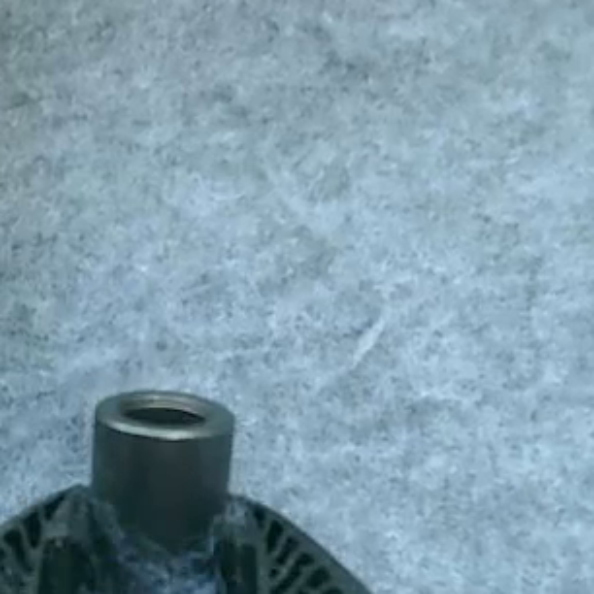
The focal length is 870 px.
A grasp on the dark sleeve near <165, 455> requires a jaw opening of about 1.8 centimetres.
